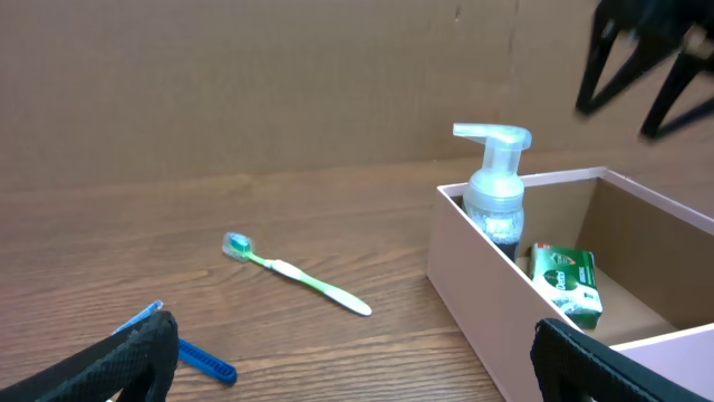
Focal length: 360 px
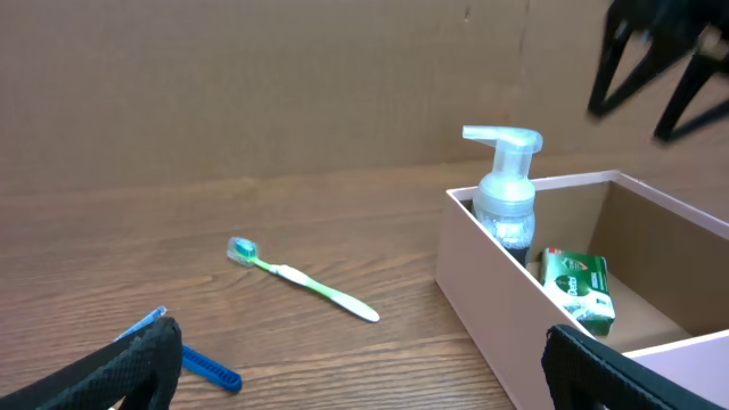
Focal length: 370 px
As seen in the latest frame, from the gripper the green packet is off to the right.
